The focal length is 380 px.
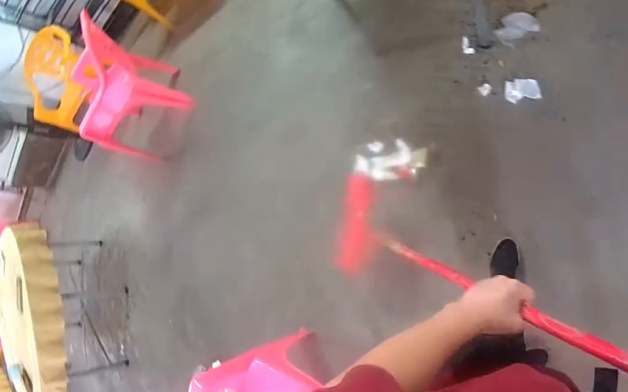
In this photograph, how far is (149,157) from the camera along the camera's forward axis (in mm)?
1953

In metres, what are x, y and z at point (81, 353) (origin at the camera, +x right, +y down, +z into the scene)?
(-1.776, 1.039, 2.217)

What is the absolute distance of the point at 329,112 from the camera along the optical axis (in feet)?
4.910

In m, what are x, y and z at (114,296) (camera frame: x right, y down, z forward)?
(-1.269, 0.561, 2.061)

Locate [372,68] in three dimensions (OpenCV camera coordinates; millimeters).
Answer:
(211, -504, 1406)

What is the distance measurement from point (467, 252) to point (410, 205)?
262mm

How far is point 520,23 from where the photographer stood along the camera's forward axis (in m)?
1.117

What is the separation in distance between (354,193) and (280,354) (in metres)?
0.635

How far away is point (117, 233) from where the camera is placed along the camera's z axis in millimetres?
2092

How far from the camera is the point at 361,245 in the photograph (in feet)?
4.541

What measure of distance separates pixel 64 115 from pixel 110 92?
2.447 ft

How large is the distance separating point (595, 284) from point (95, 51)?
2.053 m

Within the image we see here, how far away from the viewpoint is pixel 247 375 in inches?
41.20

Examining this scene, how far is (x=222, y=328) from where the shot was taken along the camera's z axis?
1.675m

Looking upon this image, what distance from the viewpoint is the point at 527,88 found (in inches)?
43.34

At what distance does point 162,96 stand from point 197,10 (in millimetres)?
582

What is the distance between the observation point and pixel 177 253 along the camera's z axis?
6.071 feet
